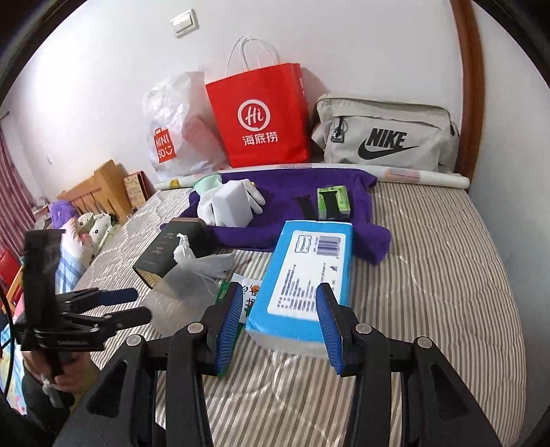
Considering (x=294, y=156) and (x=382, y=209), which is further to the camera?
(x=294, y=156)

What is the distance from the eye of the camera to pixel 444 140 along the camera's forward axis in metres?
0.34

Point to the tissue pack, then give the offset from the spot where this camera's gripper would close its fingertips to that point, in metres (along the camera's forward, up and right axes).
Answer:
[309, 268], offset (0.085, 0.001, 0.030)

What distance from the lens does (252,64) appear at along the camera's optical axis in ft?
1.47

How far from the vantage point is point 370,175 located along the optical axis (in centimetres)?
38.4

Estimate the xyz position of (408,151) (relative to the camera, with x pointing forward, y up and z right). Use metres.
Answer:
(0.378, 0.181, 0.284)

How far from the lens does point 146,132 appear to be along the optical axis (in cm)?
52.2

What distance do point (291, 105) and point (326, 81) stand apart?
15.1 centimetres

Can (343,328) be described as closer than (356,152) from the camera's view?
Yes

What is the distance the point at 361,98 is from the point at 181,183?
1.748 ft

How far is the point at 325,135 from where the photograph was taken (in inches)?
18.34

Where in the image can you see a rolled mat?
(423,177)

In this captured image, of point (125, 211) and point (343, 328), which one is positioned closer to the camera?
point (343, 328)

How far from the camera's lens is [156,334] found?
24.1cm

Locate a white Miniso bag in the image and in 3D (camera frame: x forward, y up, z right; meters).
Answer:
[172, 134], at (0.480, 0.273, -0.293)

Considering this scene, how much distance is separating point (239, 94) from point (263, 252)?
0.39m

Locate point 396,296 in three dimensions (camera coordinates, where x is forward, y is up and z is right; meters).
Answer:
(0.229, -0.079, 0.147)

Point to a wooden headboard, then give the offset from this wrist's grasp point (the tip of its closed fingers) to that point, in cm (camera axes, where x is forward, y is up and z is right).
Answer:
(100, 192), offset (76.0, 27.9, -104.8)

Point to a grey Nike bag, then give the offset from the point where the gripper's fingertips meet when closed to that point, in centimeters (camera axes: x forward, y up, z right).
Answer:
[385, 137], offset (25.5, 24.6, 22.9)

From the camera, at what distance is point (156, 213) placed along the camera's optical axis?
0.51 m

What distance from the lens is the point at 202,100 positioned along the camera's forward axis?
47.8 cm

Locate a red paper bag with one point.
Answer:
(261, 117)

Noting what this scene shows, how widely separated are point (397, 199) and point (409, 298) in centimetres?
22.6
